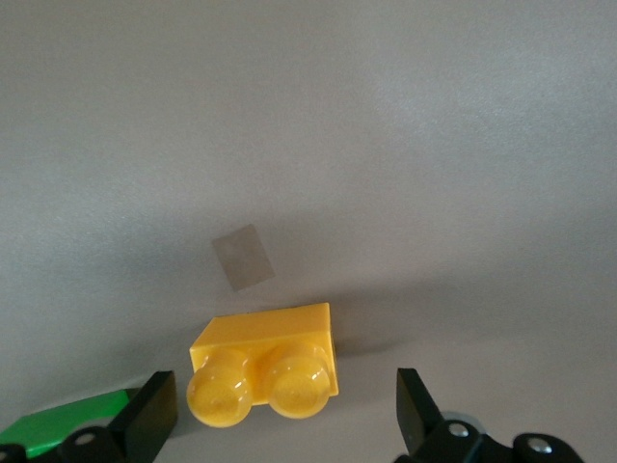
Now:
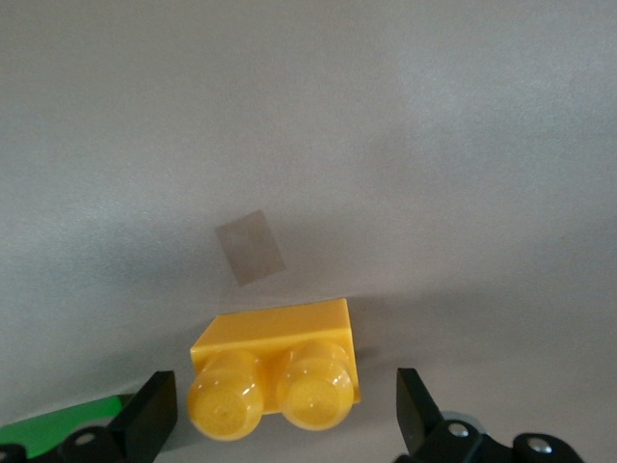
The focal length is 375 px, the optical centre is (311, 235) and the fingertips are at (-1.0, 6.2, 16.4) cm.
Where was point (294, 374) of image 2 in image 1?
[279, 370]
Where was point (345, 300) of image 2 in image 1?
[328, 304]
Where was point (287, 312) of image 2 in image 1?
[276, 314]
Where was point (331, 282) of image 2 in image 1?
[317, 285]
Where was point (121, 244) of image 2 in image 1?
[127, 254]
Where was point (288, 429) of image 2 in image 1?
[277, 419]
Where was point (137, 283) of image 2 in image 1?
[141, 289]
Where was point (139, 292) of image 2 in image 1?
[143, 297]
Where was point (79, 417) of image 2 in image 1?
[89, 410]
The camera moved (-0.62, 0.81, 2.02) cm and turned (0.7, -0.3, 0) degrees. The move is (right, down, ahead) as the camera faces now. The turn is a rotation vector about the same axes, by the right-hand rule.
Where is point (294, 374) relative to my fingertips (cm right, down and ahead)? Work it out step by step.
In image 1: (279, 370)
Lens distortion: small
Without the rotation = (279, 370) rotated by (-0.7, 0.3, 0) degrees = (281, 375)
Shift in x = 281 - 294 = -13 px
Pixels from centre = 281 - 311 = -30 px
Depth = (focal length * move right - pixels from centre * move ahead) / shift = (375 * (-0.62) - (-30) * 2.02) / (-13) = (-232.5 - (-60.6)) / (-13) = -171.9 / (-13) = 13.2 cm
Right of the camera = (x - centre x) * depth / focal length = (294 - 311) * 13.2 / 375 = -0.6 cm
Down from the camera = (y - centre y) * depth / focal length = (374 - 235) * 13.2 / 375 = 4.9 cm
Offset = (right, down, depth) - fingertips = (-0.6, 4.9, 13.2) - (-1.0, 6.2, 16.4) = (0.4, -1.3, -3.2) cm
Would the fingertips close on that exact spot? maybe
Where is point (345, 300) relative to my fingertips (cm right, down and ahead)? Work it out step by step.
In image 1: (328, 304)
Lens distortion: small
Without the rotation = (328, 304) rotated by (-0.7, 0.3, 0) degrees = (330, 309)
Shift in x = 330 - 345 = -15 px
Pixels from centre = 330 - 311 = 19 px
Depth = (focal length * move right - pixels from centre * move ahead) / shift = (375 * (-0.62) - 19 * 2.02) / (-15) = (-232.5 - 38.38) / (-15) = -270.88 / (-15) = 18.1 cm
Right of the camera = (x - centre x) * depth / focal length = (345 - 311) * 18.1 / 375 = 1.6 cm
Down from the camera = (y - centre y) * depth / focal length = (300 - 235) * 18.1 / 375 = 3.1 cm
Offset = (right, down, depth) - fingertips = (1.6, 3.1, 18.1) - (-1.0, 6.2, 16.4) = (2.6, -3.1, 1.7) cm
Would the fingertips close on that exact spot? no
